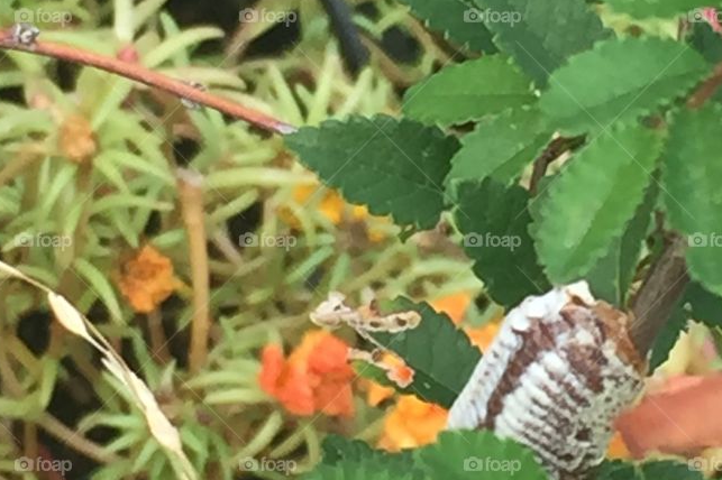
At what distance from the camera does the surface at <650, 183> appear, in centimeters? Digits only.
25.0
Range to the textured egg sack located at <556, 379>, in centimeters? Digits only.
24.4
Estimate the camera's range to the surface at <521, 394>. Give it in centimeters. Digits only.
24.7
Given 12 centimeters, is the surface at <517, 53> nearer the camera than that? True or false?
False
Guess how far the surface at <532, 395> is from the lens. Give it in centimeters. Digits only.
24.6
